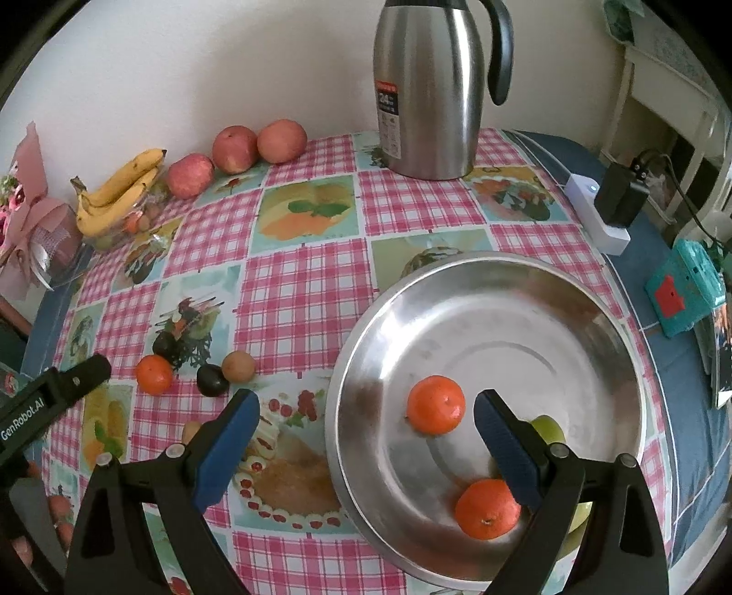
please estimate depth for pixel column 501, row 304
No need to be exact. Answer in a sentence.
In camera coordinates, pixel column 501, row 304 has a depth of 8 in.

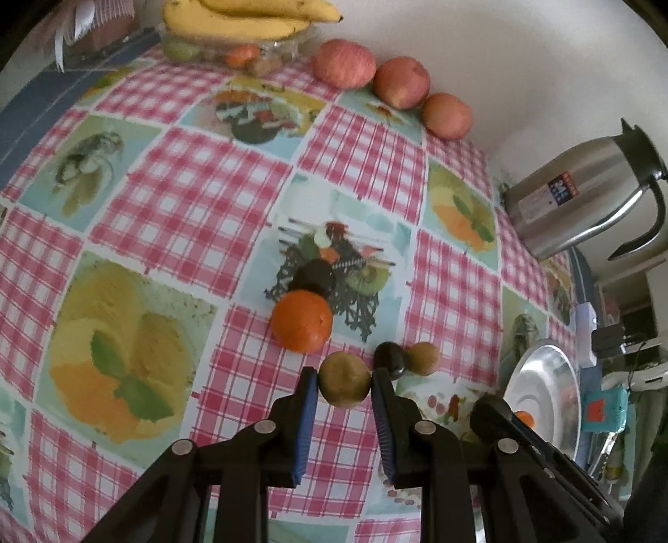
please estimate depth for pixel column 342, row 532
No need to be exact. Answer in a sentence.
In camera coordinates, pixel column 342, row 532 has a depth of 5 in.

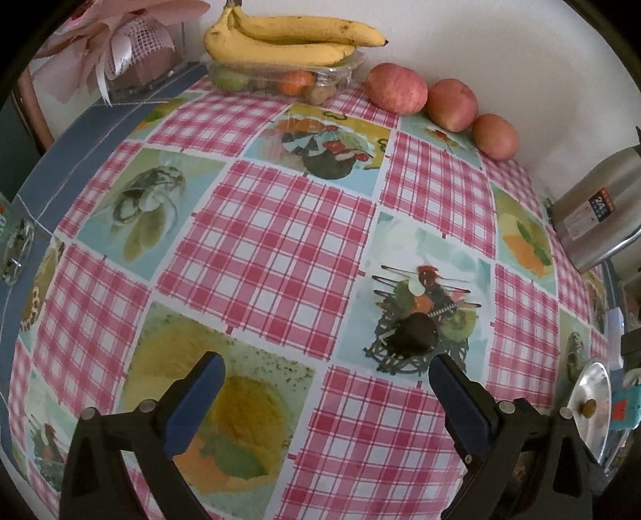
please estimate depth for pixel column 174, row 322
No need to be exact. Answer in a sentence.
In camera coordinates, pixel column 174, row 322 has a depth of 5 in.

